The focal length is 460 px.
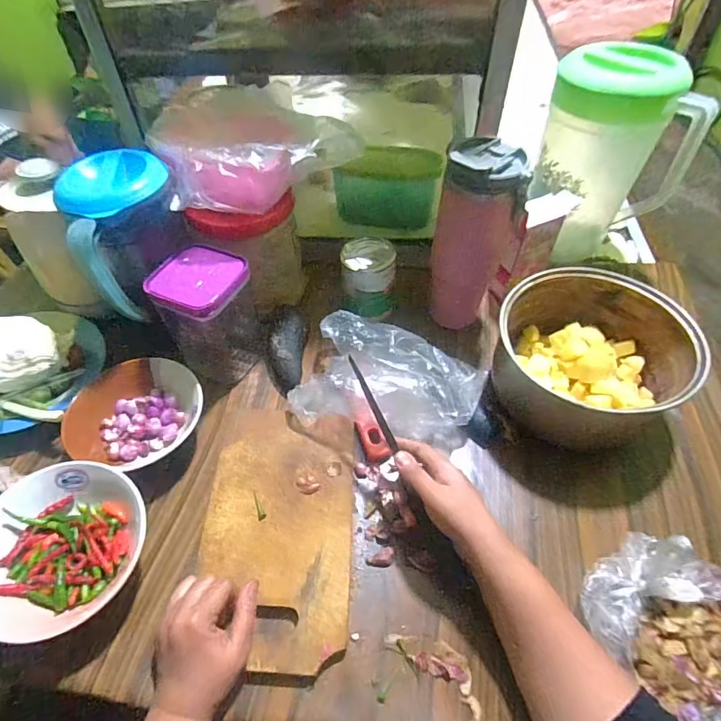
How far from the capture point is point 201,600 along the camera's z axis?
37.7 centimetres

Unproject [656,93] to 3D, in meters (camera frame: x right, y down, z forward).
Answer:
(0.353, -0.318, 0.583)

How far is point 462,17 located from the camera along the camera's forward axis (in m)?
0.508

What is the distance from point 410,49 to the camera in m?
0.540

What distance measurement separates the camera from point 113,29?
1.741 feet

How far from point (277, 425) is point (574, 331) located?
39.4 centimetres

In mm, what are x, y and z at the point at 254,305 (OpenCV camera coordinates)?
(-142, -71, 604)

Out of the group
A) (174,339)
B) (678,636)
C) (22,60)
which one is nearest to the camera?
(678,636)

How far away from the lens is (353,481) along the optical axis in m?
0.514

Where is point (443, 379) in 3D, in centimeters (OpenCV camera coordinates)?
(9.2, 2.3, 52.1)

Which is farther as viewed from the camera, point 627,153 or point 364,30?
point 627,153

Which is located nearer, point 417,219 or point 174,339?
point 174,339

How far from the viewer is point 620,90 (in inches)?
23.34

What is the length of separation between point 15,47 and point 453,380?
2.329 metres

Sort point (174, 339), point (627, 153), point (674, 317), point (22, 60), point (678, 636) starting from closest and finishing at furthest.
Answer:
point (678, 636) < point (674, 317) < point (174, 339) < point (627, 153) < point (22, 60)

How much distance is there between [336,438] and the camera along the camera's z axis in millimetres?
537

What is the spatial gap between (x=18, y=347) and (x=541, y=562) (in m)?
0.643

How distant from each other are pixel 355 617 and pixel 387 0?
635 mm

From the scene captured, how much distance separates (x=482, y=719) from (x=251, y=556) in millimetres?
250

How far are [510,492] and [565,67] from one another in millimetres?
554

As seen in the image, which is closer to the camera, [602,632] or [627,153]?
[602,632]

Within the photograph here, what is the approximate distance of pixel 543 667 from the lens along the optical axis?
1.190ft

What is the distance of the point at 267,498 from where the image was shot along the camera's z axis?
1.608 ft
